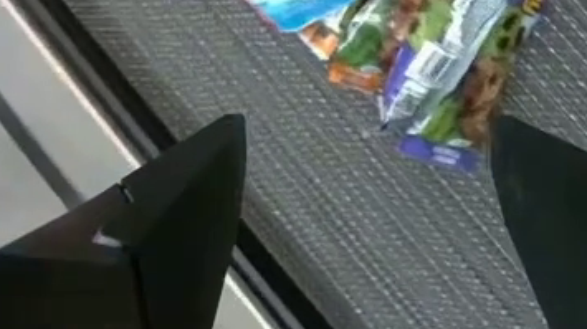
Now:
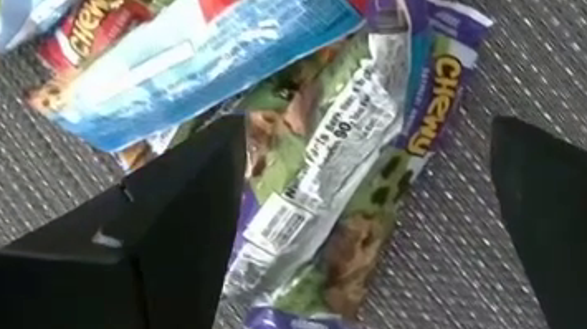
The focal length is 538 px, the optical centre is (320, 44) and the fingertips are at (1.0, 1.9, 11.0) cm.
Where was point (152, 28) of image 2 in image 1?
out of view
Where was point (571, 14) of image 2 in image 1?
out of view
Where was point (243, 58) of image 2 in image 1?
out of view
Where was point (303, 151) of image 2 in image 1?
[449, 8]
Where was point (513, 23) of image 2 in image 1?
out of view
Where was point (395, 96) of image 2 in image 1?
out of view
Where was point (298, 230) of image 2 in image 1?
[444, 69]
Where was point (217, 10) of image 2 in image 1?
out of view
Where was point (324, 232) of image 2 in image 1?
[463, 70]
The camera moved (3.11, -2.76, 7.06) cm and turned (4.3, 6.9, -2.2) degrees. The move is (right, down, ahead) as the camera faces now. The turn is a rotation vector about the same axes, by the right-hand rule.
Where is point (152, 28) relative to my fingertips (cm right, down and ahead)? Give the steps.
Match in image 1: out of view, so can't triangulate
Depth ≈ 16.4 cm
Right of the camera = (x − centre x) × depth / focal length = (152 − 320) × 16.4 / 538 = -5.1 cm
Down from the camera = (y − centre y) × depth / focal length = (28 − 44) × 16.4 / 538 = -0.5 cm
Offset = (right, down, depth) − fingertips = (-5.1, -0.5, 16.4) − (1.0, 1.9, 11.0) = (-6.1, -2.4, 5.4) cm
Would the fingertips close on that exact spot? no
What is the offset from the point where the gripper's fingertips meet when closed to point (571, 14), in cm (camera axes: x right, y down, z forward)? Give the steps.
Match in image 1: out of view, so can't triangulate
Depth ≈ 17.3 cm
Right of the camera = (x − centre x) × depth / focal length = (571 − 320) × 17.3 / 538 = 8.1 cm
Down from the camera = (y − centre y) × depth / focal length = (14 − 44) × 17.3 / 538 = -1.0 cm
Offset = (right, down, depth) − fingertips = (8.1, -1.0, 17.3) − (1.0, 1.9, 11.0) = (7.1, -2.9, 6.3) cm
Would the fingertips close on that exact spot? no
